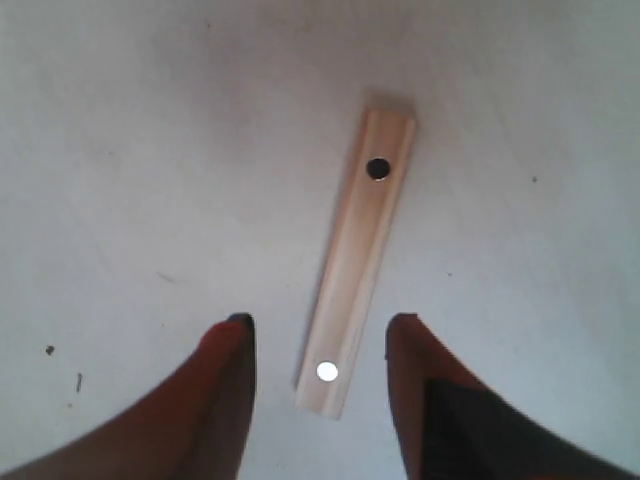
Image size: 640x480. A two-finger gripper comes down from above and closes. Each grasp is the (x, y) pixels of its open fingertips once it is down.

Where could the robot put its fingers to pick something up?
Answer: [[289, 295], [395, 331]]

